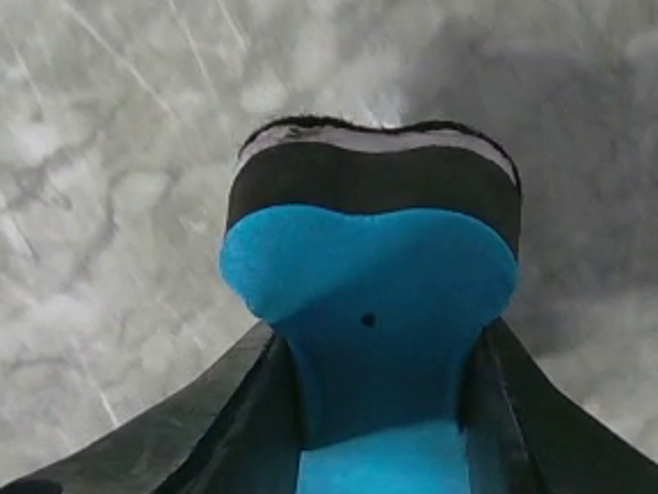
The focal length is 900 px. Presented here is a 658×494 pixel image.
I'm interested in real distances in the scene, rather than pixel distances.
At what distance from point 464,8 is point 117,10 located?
6.4 centimetres

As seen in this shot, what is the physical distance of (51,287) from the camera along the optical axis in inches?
8.40

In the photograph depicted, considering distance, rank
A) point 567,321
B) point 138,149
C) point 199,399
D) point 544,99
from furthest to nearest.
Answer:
point 138,149, point 567,321, point 544,99, point 199,399

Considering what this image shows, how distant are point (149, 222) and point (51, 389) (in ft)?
0.24

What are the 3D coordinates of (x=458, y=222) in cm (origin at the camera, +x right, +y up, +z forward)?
(1.5, 0.3, 10.3)

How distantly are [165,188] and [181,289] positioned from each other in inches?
0.99

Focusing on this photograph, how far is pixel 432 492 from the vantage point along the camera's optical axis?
0.14 metres

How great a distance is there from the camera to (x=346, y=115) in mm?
151

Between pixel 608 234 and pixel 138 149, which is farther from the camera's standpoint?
pixel 138 149

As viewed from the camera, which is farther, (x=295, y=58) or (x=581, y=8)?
(x=295, y=58)

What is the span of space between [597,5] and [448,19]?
0.02 meters

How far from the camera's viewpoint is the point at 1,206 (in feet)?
0.67

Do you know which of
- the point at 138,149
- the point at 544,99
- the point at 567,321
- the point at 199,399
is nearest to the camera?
the point at 199,399

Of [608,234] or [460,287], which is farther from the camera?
[608,234]

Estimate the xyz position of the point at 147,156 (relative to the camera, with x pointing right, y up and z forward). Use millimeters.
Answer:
(-35, 18, 177)

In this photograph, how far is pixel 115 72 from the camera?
0.17 meters

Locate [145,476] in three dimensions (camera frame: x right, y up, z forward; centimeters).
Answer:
(-1.6, -2.0, 8.2)

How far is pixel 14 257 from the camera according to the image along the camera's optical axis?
21.2 cm

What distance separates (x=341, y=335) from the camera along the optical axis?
115 mm

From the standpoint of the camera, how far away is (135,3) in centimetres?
15.7

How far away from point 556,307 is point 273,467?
0.07m

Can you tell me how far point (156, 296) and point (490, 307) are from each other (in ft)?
0.34

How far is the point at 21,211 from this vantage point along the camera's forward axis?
202mm
